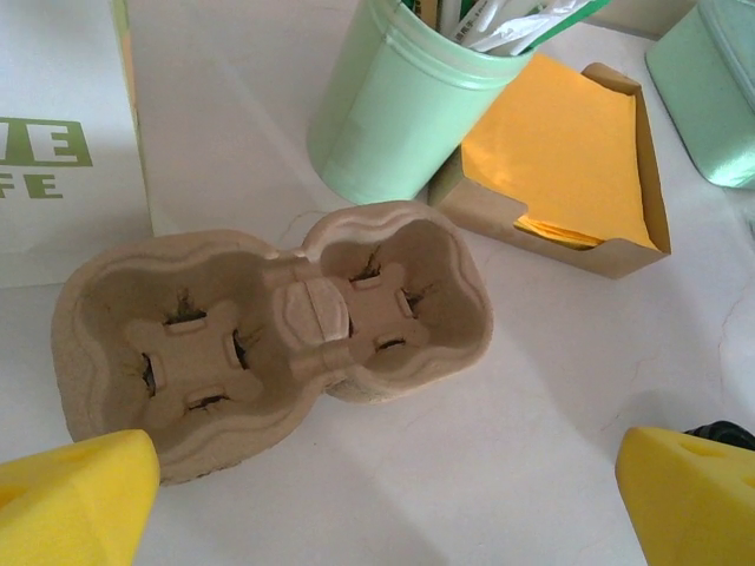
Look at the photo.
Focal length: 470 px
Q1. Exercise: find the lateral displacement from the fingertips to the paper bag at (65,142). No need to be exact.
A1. Approximately 12 cm to the left.

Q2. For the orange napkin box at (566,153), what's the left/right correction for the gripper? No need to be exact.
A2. Probably 17 cm to the right.

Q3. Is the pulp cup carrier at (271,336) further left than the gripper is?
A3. yes

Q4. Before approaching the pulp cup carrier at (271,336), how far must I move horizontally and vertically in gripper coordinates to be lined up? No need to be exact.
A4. To line the gripper up with the pulp cup carrier at (271,336) in its own frame, it should move 5 cm to the left and 5 cm down.

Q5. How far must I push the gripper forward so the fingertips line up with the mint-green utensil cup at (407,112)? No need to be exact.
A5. The mint-green utensil cup at (407,112) is 22 cm ahead.

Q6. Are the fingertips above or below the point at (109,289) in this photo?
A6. The fingertips appear below the point at (109,289) in the photo.

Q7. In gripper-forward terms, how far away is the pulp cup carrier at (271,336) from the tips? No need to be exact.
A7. Close to 12 cm.

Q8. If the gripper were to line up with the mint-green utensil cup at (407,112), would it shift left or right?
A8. That's right.

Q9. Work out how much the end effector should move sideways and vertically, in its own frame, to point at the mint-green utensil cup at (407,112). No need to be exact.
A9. Aligning the claw with the mint-green utensil cup at (407,112) in gripper coordinates takes 1 cm to the right and 4 cm up.

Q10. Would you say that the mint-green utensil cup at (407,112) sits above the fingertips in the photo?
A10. Yes.

